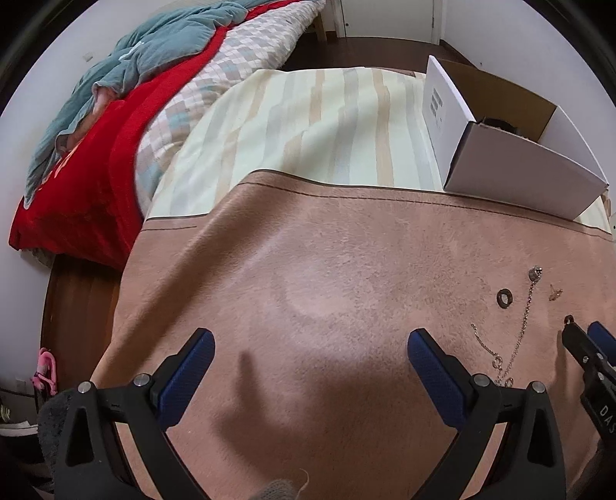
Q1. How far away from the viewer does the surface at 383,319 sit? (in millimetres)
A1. 134 millimetres.

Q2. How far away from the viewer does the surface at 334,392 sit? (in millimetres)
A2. 123 millimetres.

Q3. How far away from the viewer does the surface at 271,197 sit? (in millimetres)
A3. 160 millimetres.

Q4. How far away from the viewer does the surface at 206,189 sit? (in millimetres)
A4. 191 millimetres.

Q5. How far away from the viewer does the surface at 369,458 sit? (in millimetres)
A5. 103 millimetres.

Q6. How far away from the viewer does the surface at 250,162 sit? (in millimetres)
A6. 191 millimetres.

